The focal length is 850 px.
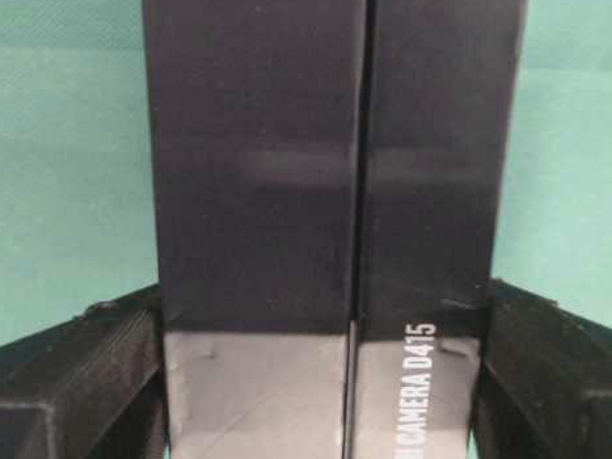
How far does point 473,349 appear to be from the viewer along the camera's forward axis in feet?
0.429

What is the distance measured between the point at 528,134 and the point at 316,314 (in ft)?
0.445

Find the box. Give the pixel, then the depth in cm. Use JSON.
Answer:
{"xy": [329, 206], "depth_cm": 12.4}

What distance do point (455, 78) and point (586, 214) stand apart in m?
0.153

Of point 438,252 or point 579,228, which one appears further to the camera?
point 579,228

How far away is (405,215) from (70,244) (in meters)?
0.164

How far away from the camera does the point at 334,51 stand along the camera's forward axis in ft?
0.376

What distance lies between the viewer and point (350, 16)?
11.2 centimetres

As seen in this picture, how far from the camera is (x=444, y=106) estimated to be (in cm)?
12.0

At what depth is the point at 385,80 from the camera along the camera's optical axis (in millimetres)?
117

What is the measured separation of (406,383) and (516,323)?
27mm

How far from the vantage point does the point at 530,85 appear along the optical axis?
0.240 metres

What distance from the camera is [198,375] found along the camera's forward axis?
5.42 inches

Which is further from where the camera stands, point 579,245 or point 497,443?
point 579,245

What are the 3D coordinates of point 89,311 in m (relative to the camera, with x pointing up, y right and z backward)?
(-0.012, -0.033, -0.130)

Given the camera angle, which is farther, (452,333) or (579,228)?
(579,228)

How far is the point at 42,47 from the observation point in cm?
24.0

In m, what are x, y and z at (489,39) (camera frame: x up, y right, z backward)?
(0.026, 0.025, -0.116)
